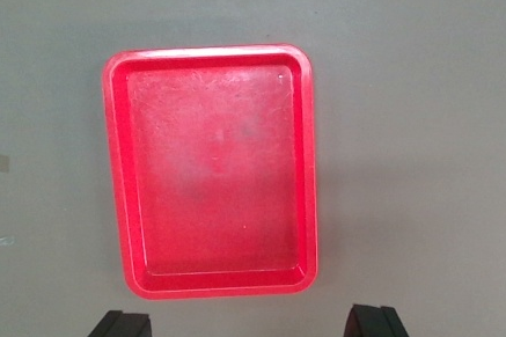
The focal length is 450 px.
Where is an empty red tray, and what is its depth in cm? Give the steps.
Pixel: (210, 52)
Edges: (206, 48), (217, 297)
Size in pixels = sqrt((217 - 206)**2 + (297 - 48)**2) = 249 px
Physical size ~ 33.3 cm
Depth = focal length * physical size / size in pixels = 450 * 33.3 / 249 = 60.2 cm
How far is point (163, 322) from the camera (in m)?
0.657
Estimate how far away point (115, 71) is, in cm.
56.1
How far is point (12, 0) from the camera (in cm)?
56.8
